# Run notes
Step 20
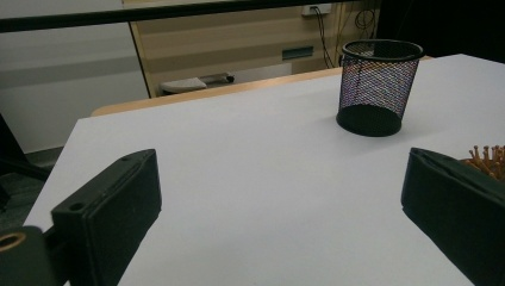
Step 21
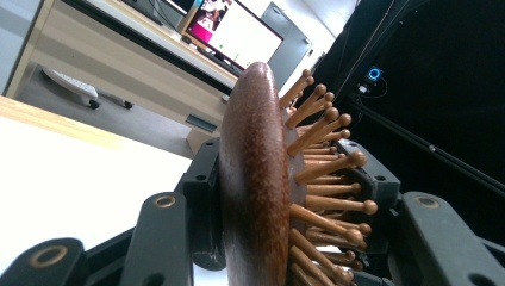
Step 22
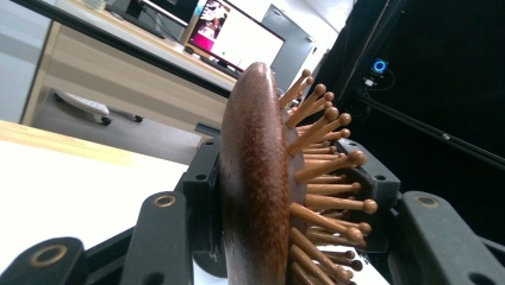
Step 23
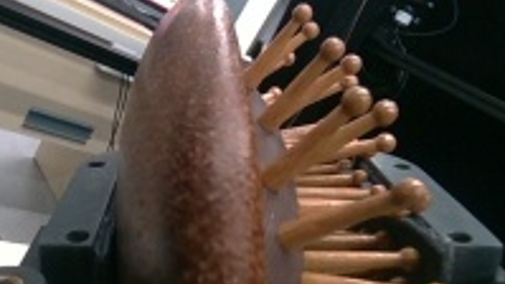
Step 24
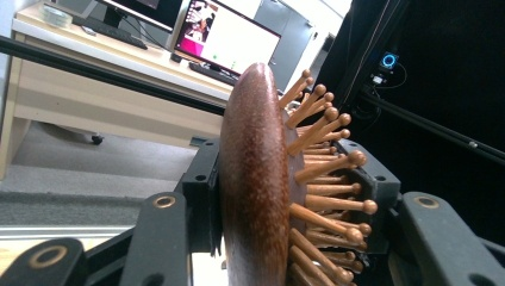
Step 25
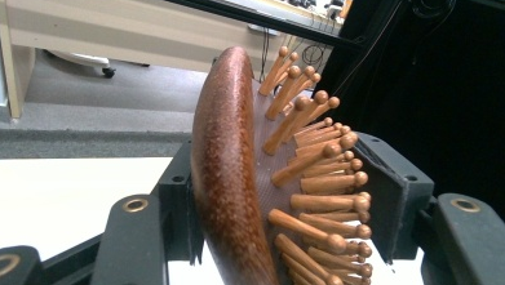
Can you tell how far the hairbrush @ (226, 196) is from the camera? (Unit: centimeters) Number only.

6.2

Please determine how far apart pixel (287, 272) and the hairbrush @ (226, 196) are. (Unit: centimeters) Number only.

3.7

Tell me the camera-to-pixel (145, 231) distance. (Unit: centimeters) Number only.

6.2

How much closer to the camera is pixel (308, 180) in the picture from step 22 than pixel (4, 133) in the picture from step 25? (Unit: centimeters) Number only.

100.4

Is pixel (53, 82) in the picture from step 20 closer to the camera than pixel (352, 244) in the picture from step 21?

no

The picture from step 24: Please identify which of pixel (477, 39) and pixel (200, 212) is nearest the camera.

pixel (200, 212)

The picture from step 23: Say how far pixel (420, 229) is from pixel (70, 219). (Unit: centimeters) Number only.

5.5

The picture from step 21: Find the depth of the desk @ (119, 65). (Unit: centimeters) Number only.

130.7

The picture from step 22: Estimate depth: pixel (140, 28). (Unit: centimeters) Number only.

143.5

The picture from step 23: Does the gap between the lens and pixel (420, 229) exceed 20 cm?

no

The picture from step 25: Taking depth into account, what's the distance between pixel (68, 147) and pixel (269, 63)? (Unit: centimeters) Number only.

103.4

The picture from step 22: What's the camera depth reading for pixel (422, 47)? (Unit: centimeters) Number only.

133.1

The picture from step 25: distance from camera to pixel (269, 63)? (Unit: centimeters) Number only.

152.1

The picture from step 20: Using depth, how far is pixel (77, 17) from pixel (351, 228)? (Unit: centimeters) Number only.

111.0

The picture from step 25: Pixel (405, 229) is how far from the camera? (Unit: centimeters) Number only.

8.2

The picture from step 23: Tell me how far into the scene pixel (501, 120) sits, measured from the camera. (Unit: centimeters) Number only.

130.7

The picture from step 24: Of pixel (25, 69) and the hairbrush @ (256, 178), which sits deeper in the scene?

pixel (25, 69)

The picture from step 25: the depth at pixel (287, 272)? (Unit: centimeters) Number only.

8.3

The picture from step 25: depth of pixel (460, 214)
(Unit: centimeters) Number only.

6.7

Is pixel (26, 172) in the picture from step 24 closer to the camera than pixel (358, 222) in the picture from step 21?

no

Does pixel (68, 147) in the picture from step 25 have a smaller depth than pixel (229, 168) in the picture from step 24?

no

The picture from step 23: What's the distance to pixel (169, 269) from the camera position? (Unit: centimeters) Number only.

6.6

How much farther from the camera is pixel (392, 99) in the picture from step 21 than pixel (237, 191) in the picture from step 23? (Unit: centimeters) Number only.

136.0

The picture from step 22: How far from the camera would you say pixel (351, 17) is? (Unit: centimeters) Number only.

139.5

